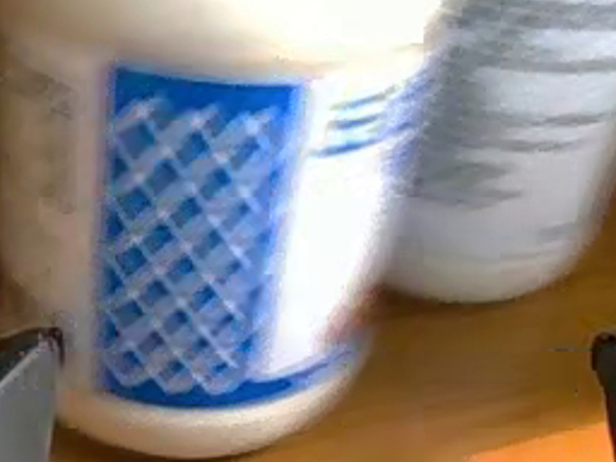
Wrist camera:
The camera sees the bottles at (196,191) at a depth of 112 millimetres.
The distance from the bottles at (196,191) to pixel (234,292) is 16 millimetres.
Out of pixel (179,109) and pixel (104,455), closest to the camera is pixel (179,109).
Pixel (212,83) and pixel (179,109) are 5 millimetres apart.
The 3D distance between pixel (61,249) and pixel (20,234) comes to 9 millimetres.
